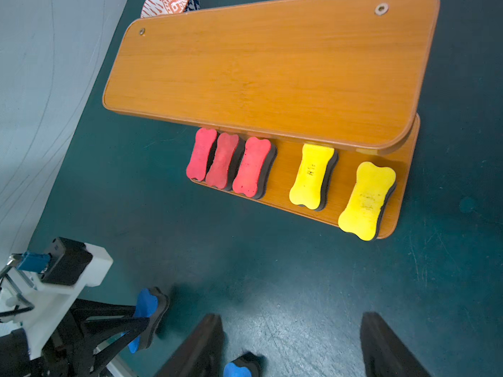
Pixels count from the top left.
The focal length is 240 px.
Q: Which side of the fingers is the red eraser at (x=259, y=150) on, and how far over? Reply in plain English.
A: Roughly 3.5cm to the left for the red eraser at (x=259, y=150).
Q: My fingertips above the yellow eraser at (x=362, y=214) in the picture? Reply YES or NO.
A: NO.
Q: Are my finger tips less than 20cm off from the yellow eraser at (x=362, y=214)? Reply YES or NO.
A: YES
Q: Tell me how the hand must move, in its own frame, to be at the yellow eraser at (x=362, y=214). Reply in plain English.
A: The TCP reaches the yellow eraser at (x=362, y=214) after a tool-frame translation of 7.2cm to the right, 3.3cm down and 14.2cm forward.
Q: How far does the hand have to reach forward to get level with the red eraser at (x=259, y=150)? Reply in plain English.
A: 23.2cm ahead.
